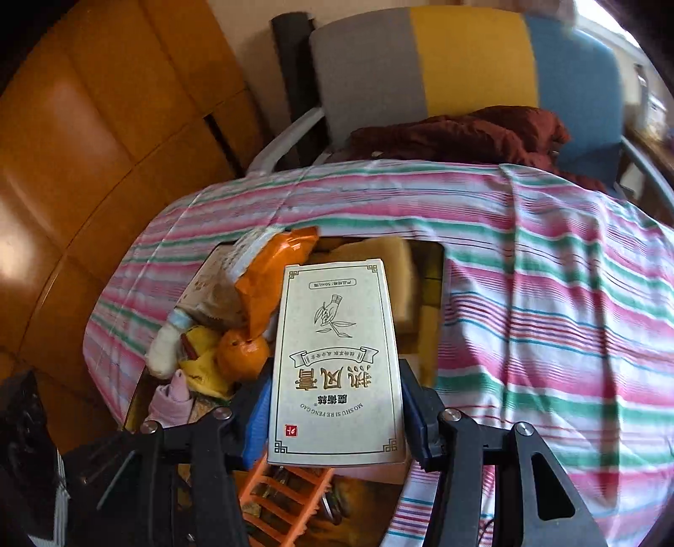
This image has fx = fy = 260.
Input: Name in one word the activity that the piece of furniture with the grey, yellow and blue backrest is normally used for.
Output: Sitting
Input: Now determine: the maroon cloth near [463, 134] or the spot at [553, 364], which is farther from the camera?
Output: The maroon cloth near [463, 134].
Input: Measure the spot at [263, 390] to the maroon cloth near [463, 134], straight line. [mm]
Output: 575 millimetres.
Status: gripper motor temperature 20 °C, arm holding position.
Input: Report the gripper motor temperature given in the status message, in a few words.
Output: 20 °C
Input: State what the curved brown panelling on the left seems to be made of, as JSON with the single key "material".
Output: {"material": "wood"}
Input: How far does the camera sit from the spot at [174, 445] in mm?
Output: 60 millimetres.
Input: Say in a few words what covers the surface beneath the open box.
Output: a striped cloth
Input: Tell me how far into the scene the spot at [549, 300] sits, measured from the camera. [mm]
Output: 180 millimetres.
